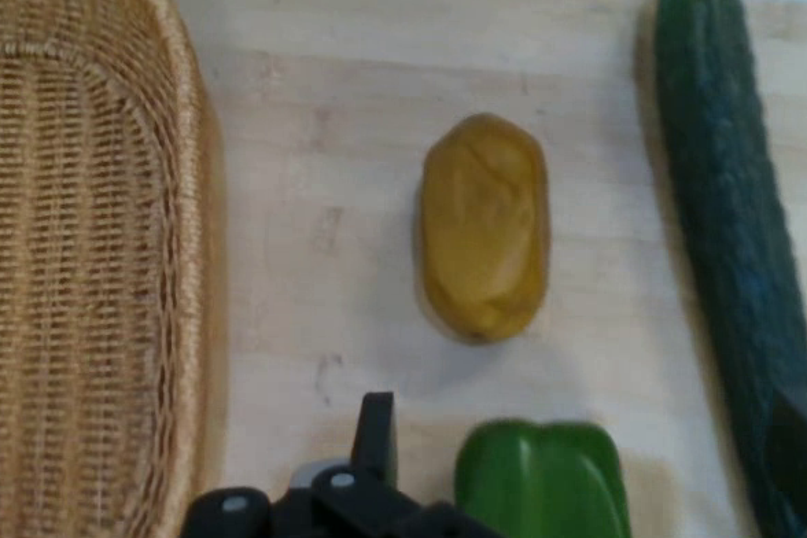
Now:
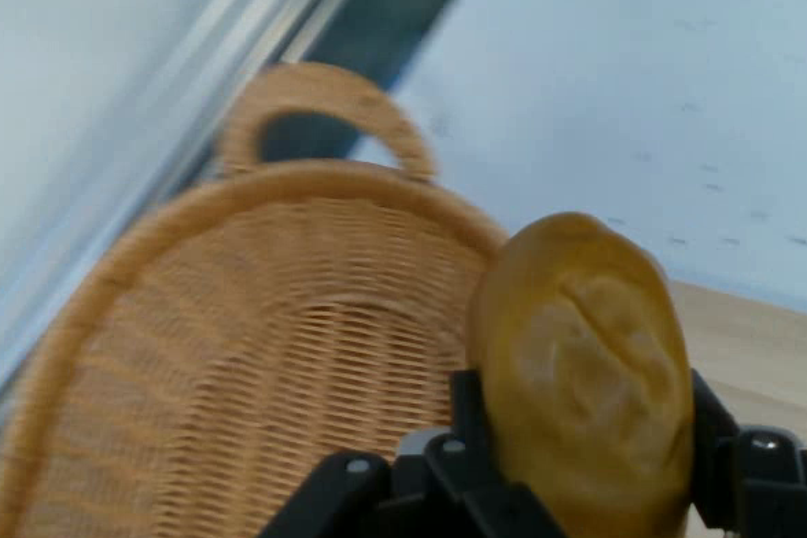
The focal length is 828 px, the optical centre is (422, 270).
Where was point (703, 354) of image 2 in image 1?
[355, 43]
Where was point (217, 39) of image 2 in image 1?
out of view
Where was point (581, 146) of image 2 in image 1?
out of view
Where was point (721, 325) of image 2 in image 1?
[369, 12]
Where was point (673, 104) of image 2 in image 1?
out of view
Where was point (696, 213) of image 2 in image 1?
out of view
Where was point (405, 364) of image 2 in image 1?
[60, 107]
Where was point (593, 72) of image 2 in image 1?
out of view
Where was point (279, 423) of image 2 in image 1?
out of view
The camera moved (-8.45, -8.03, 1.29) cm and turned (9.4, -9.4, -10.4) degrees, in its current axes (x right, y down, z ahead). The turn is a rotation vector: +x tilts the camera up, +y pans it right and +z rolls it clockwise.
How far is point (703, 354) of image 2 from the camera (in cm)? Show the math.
Same point in image 1: (355, 43)
Lens distortion: small
With the camera's turn undone = (355, 43) rotated by (-9.4, 9.4, 10.4) degrees = (520, 187)
Parallax in x = 520 − 703 = -183 px
Pixels from centre = 520 − 422 = 98 px
Depth = (focal length × move right − pixels from centre × move ahead) / parallax = (828 × (-8.45) − 98 × 1.29) / (-183) = (-6996.6 − 126.42) / (-183) = -7123.02 / (-183) = 38.9 cm
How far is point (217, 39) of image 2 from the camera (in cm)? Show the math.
Same point in image 1: out of view, so can't triangulate
Depth by eye ≈ 54.2 cm
